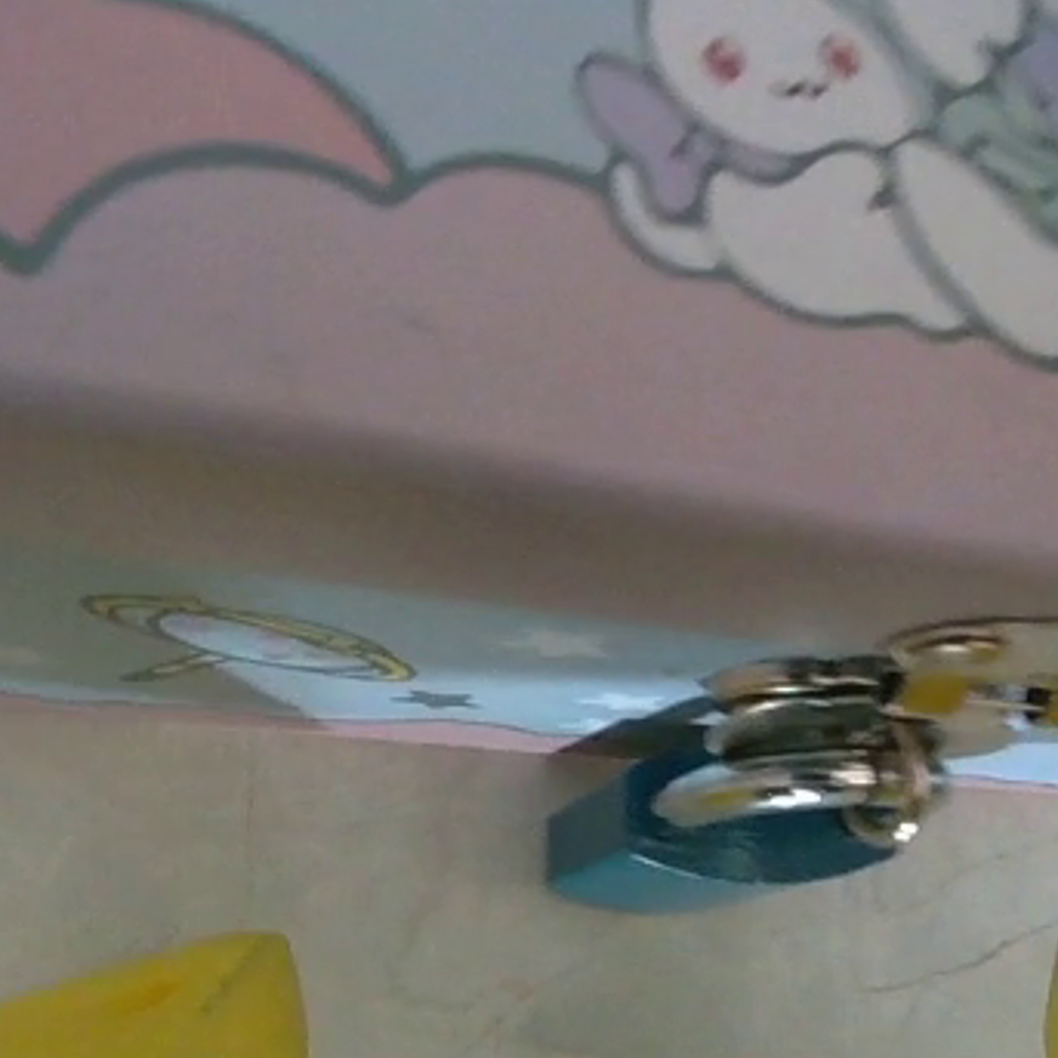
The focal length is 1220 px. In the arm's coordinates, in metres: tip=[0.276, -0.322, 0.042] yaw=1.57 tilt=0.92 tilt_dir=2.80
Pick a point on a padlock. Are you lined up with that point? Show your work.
Padlock: pixel (714, 828)
Spot straight below the gripper: (571, 1003)
Offset right in the picture ≈ 0.002 m
Offset up in the picture ≈ 0.012 m
Picture right, in the arm's axes = (cos(yaw), sin(yaw)) = (cos(1.57), sin(1.57)) = (0.001, 1.000)
Picture up, in the arm's axes = (-sin(yaw), cos(yaw)) = (-1.000, 0.001)
Move = offset right · picture right + offset up · picture up = 0.002 · (0.001, 1.000) + 0.012 · (-1.000, 0.001) = (-0.012, 0.002) m
New position = tip + move = (0.276, -0.322) + (-0.012, 0.002) = (0.264, -0.320) m
Distance to move = √((-0.012)² + 0.002²) = 0.012 m
Lined up (within 0.02 m)? 0.012 < 0.02, so yes
